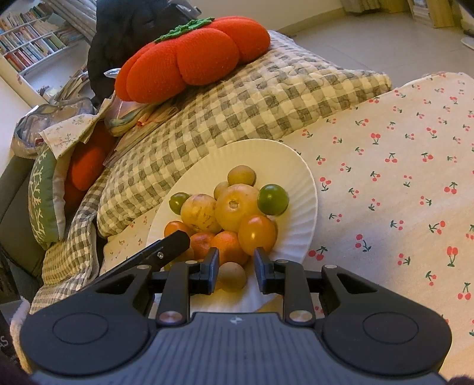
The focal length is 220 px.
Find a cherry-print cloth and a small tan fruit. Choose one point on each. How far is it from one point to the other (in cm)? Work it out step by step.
Cherry-print cloth: at (400, 178), depth: about 17.4 cm
Small tan fruit: at (232, 276), depth: about 17.1 cm
Gap in the image plane: about 18.7 cm
Depth gap = 17.4 - 17.1 = 0.3 cm
Total distance = sqrt(gap in the image plane^2 + depth gap^2) = sqrt(18.7^2 + 0.3^2) = 18.7 cm
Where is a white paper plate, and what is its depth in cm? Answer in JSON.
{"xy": [296, 166], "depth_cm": 19.9}
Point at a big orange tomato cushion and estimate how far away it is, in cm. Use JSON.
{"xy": [193, 53], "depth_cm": 31.6}
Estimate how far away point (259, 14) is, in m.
1.479
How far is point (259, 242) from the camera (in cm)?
17.9
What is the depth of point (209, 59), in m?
0.322
